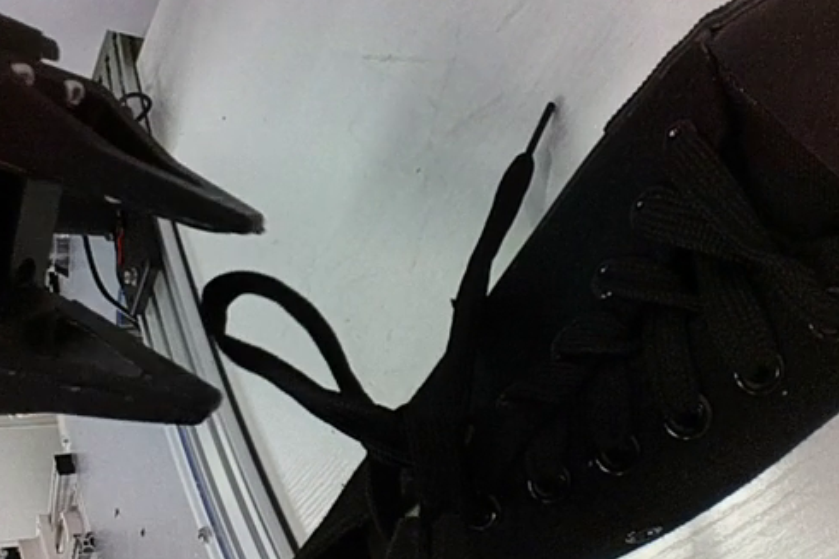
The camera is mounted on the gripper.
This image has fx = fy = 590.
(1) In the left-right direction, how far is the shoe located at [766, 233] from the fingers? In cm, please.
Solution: Right by 5.7 centimeters
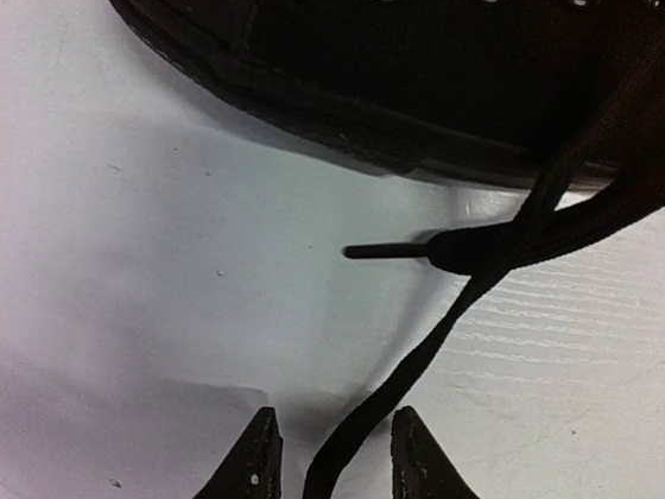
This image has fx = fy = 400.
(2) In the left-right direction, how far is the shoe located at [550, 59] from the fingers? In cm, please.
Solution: Right by 3.3 centimeters
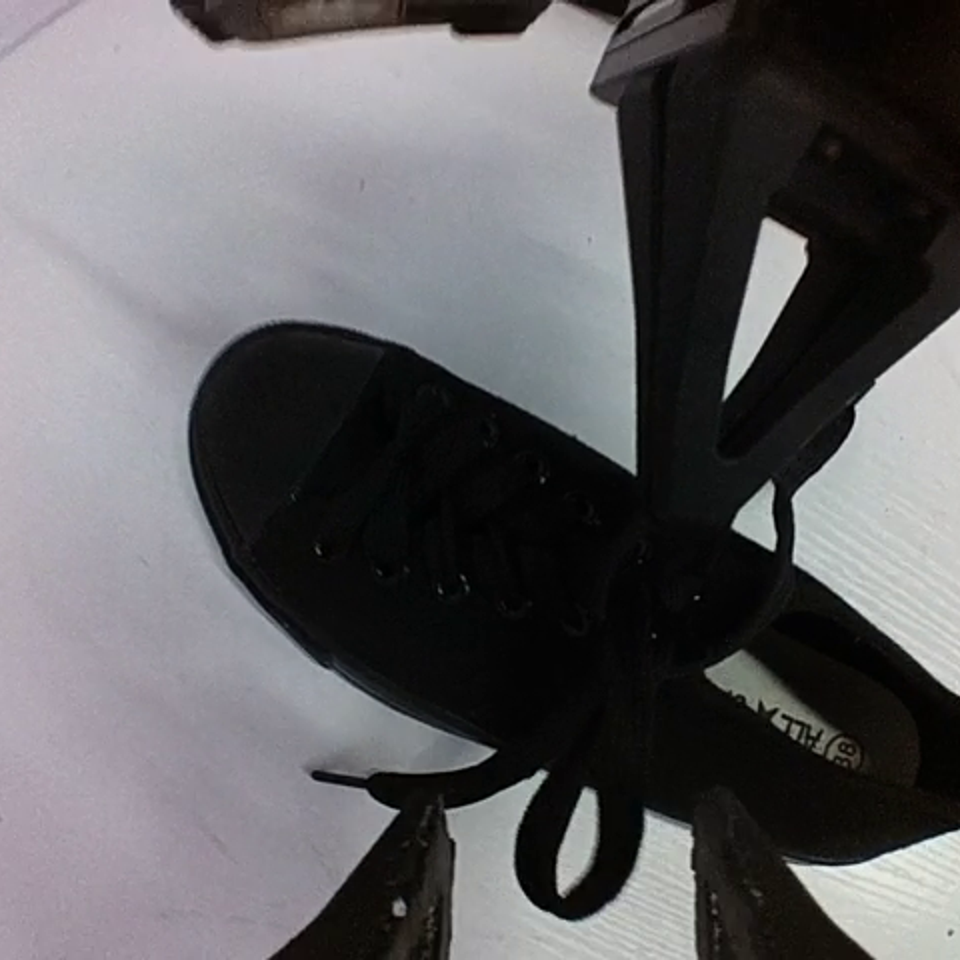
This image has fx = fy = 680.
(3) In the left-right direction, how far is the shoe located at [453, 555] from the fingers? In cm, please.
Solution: Left by 3.1 centimeters
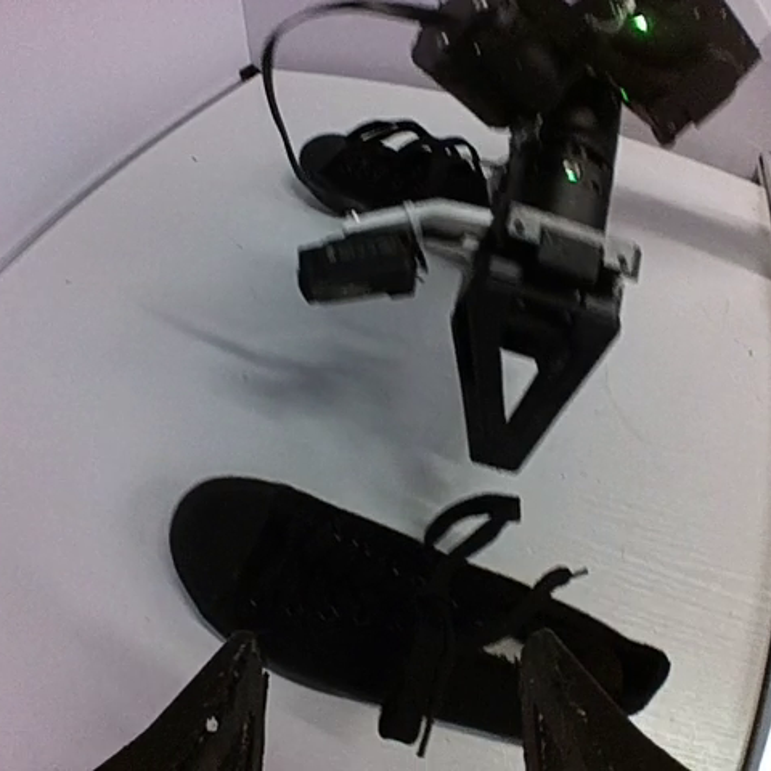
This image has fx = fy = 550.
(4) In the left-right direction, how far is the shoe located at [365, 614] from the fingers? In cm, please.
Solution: Left by 1.6 centimeters
